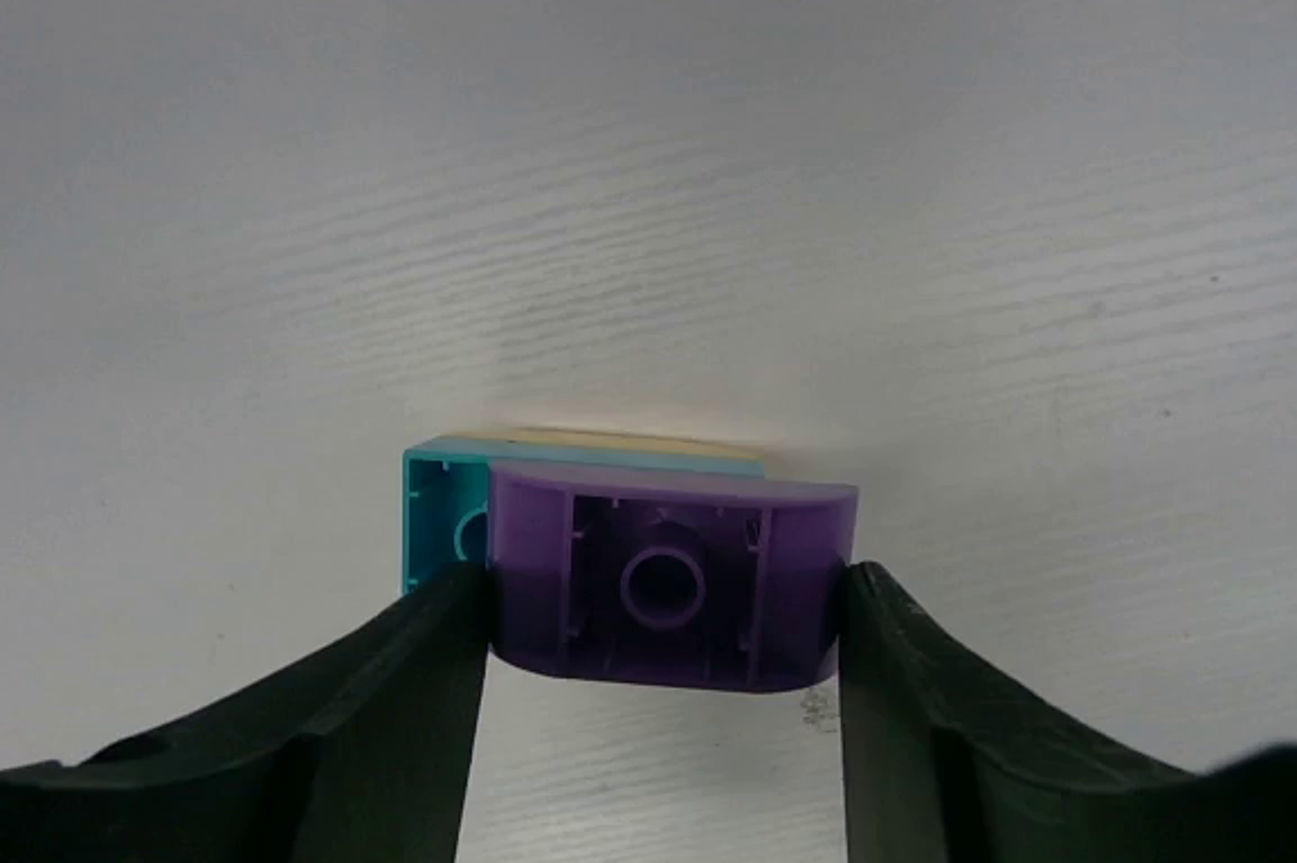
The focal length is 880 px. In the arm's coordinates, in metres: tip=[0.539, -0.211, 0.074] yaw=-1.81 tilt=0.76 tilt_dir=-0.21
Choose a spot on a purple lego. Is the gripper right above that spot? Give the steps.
Purple lego: pixel (655, 578)
Spot straight below the gripper: (651, 585)
Gap right in the picture ≈ 0.002 m
Gap up in the picture ≈ 0.004 m
Picture right, in the arm's axes = (cos(yaw), sin(yaw)) = (cos(-1.81), sin(-1.81)) = (-0.237, -0.972)
Picture up, in the arm's axes = (-sin(yaw), cos(yaw)) = (0.972, -0.237)
Move = gap right × picture right + gap up × picture up = 0.002 × (-0.237, -0.972) + 0.004 × (0.972, -0.237) = (0.003, -0.003) m
New position = tip + move = (0.539, -0.211) + (0.003, -0.003) = (0.542, -0.214) m
Distance to move = √(0.003² + (-0.003)²) = 0.004 m
Lined up (within 0.02 m)? 0.004 < 0.02, so yes
